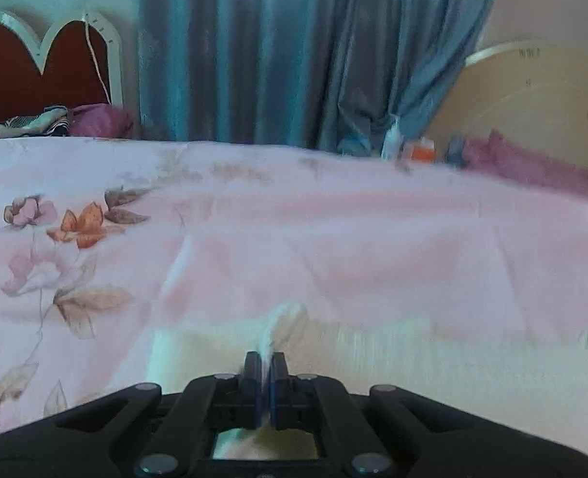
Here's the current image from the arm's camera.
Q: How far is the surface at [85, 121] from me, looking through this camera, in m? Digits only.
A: 1.188
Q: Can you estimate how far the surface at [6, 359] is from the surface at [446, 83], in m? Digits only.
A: 1.504
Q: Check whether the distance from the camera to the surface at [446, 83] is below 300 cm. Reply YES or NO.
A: YES
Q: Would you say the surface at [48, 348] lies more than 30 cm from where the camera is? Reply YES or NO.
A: NO
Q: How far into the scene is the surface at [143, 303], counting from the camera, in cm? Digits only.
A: 18.6
